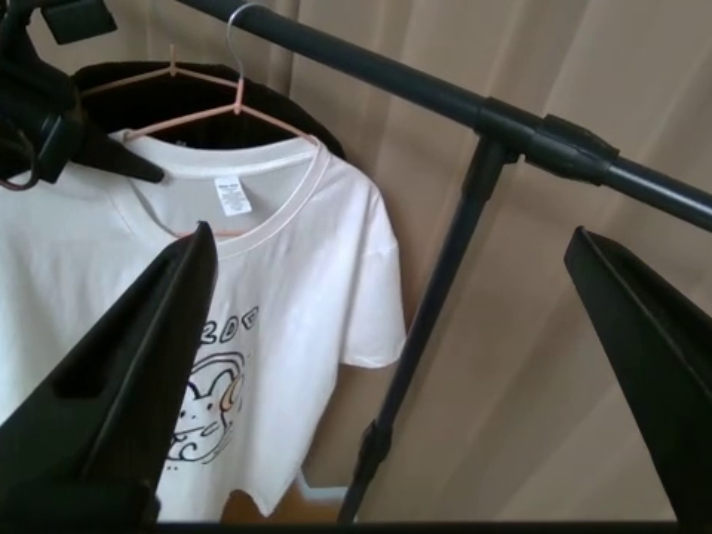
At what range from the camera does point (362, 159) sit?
665 millimetres

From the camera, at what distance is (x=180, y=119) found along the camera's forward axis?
1.680 feet

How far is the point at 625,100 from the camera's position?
1.605 ft

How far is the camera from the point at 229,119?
1.768 ft

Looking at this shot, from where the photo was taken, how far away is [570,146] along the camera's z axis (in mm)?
288

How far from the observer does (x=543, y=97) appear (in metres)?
0.519

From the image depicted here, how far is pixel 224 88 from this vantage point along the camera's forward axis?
51.9 centimetres

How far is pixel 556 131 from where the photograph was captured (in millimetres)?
292

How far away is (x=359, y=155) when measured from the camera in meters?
0.664

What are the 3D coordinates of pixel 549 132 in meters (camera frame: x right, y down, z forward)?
(0.118, -0.082, 0.293)
